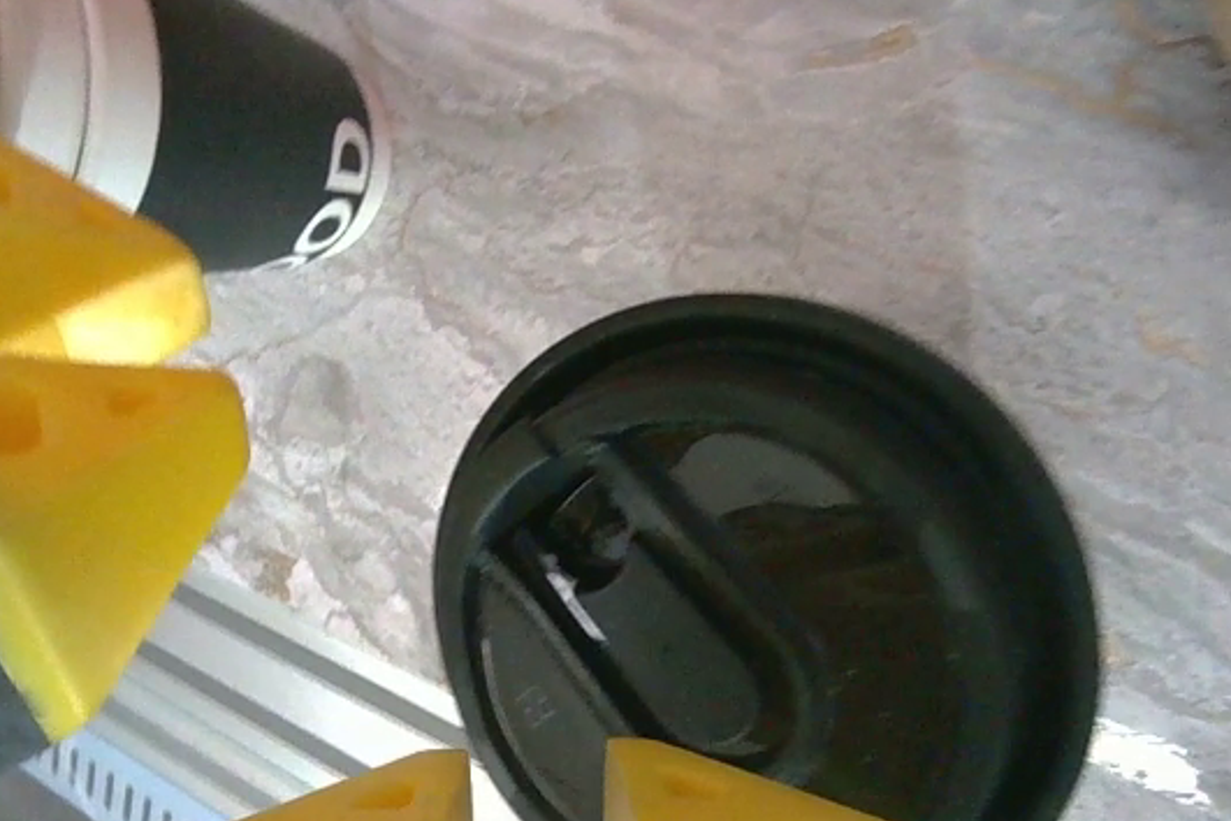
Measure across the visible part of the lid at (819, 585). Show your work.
Physical size ≈ 8.1 cm
Edge pixels: (434, 598), (1088, 576)
Size in the image = √((1088 − 434)² + (598 − 576)²) = 654 px
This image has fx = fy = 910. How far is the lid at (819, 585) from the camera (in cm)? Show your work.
Distance = focal length × physical size ÷ size in the image = 910 × 8.1 ÷ 654 = 11.3 cm
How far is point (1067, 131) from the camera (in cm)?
18.7
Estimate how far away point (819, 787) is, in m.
0.105
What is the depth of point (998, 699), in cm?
9.6
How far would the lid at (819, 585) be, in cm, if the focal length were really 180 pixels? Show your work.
Distance = focal length × physical size ÷ size in the image = 180 × 8.1 ÷ 654 = 2.2 cm
